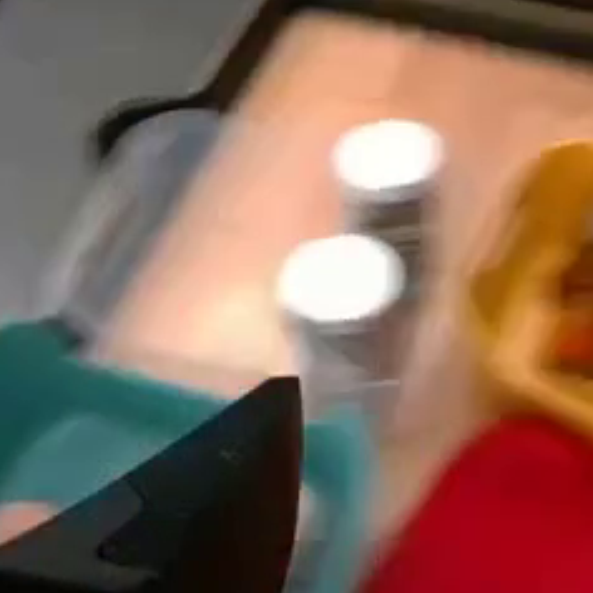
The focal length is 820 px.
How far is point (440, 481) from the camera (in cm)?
41.4
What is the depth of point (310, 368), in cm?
38.9
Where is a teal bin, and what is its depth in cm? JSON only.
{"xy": [36, 423], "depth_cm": 41.4}
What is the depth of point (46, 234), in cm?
165.9
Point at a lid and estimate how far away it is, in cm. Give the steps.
Position in the image: (388, 152)
Edge pixels: (386, 121), (386, 199)
Span in the image = 199 − 121 = 78 px
Physical span ≈ 4.0 cm
Distance from the camera = focal length × physical span / span in the image = 820 × 4.0 / 78 = 42.1 cm
